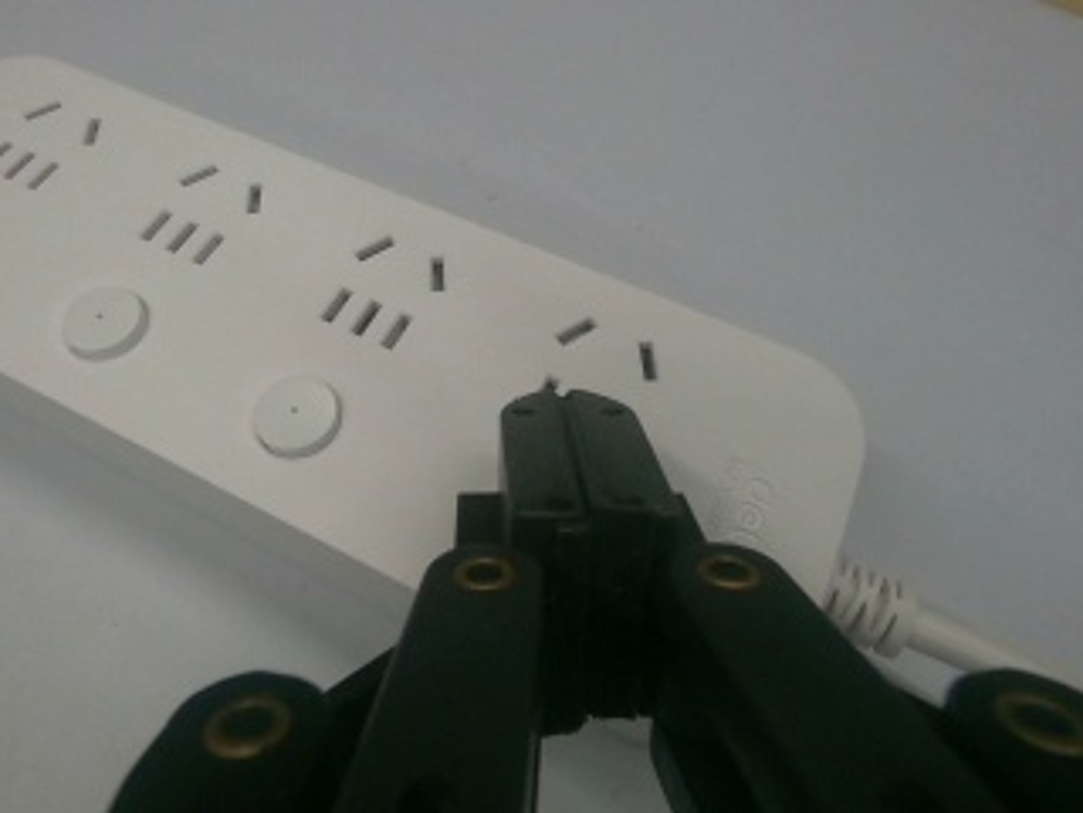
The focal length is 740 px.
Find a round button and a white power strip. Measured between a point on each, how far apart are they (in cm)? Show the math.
Round button: at (296, 411), depth ~ 12.2 cm
White power strip: at (265, 330), depth ~ 13.1 cm
Offset across the image ~ 1.6 cm
Depth offset = 13.1 - 12.2 = 0.9 cm
Straight-line distance = sqrt(offset across the image**2 + depth offset**2) = sqrt(1.6**2 + 0.9**2) = 1.8 cm
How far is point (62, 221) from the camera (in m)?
0.143
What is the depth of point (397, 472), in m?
0.119
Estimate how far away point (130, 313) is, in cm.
13.2
